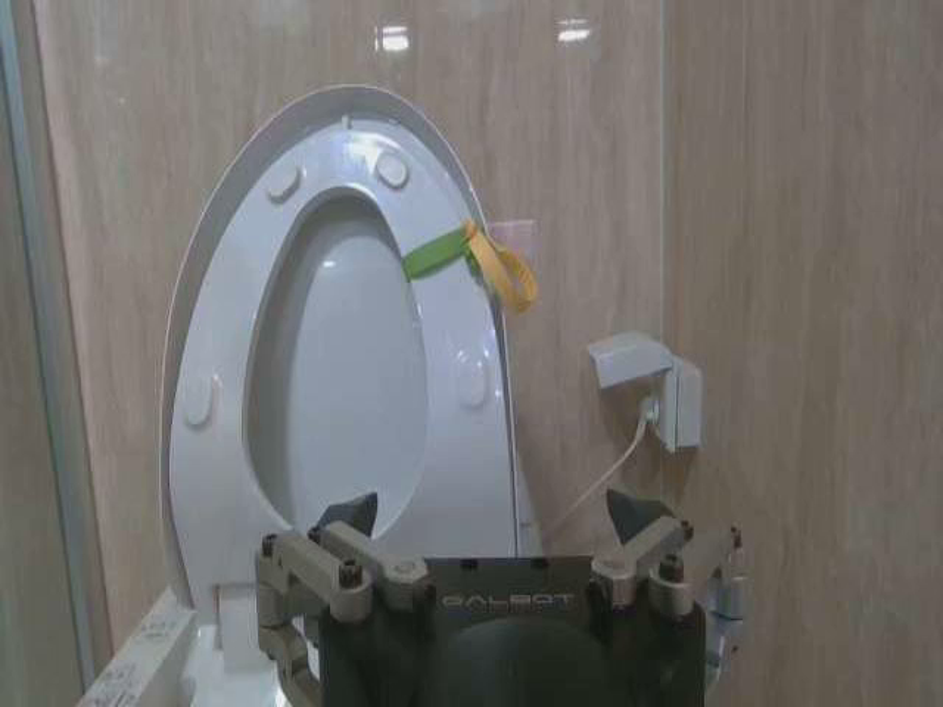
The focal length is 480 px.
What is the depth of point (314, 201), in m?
0.571
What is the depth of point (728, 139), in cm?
62.5
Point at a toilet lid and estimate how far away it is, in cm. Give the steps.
Pixel: (329, 379)
Opposite edges: (166, 357), (500, 325)
Size in the image = √((500 − 166)² + (357 − 325)²) = 336 px
True size ≈ 38.4 cm
Distance = focal length × true size ÷ size in the image = 480 × 38.4 ÷ 336 = 54.9 cm
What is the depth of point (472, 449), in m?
0.496
